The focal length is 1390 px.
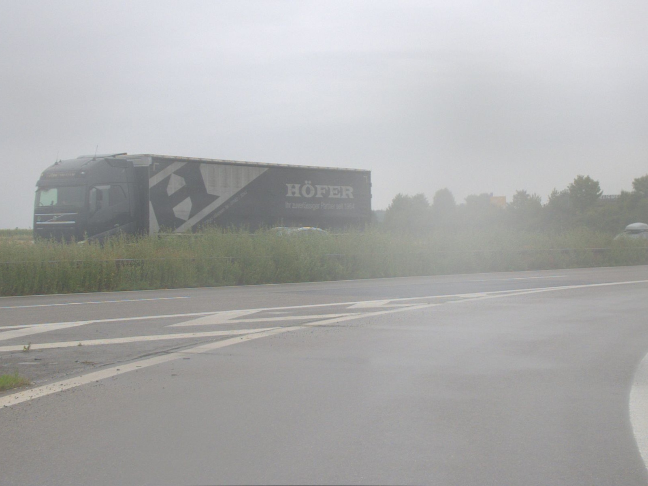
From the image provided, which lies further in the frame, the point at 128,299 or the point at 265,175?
the point at 265,175

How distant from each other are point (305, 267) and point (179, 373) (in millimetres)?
25081

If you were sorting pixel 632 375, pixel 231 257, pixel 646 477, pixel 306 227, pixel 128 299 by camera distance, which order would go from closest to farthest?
pixel 646 477 → pixel 632 375 → pixel 128 299 → pixel 231 257 → pixel 306 227

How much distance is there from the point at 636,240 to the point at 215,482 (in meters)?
52.9

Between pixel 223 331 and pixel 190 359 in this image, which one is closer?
pixel 190 359

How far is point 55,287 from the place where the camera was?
31132 mm

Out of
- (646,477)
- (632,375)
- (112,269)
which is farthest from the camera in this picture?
(112,269)

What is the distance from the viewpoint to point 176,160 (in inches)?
1848

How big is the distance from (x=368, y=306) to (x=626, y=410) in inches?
544

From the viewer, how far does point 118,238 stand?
36.3 metres

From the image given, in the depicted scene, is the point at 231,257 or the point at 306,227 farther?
the point at 306,227

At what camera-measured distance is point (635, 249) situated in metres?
57.8

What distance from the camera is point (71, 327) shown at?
768 inches

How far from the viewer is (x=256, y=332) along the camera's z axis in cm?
1885

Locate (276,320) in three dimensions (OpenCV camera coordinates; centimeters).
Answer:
(-72, 118, 2124)

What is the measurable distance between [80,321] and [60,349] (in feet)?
13.8

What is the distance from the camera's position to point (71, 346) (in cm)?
1645

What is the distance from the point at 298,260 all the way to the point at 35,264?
9.51 metres

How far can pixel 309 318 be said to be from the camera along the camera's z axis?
2168 cm

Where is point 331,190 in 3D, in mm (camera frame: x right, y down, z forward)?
(271, -2010, 53928)

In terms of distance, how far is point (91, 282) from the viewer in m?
31.9

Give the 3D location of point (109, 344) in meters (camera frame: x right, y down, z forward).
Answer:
(-2.60, 1.23, 16.77)

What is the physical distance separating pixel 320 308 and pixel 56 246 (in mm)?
9469
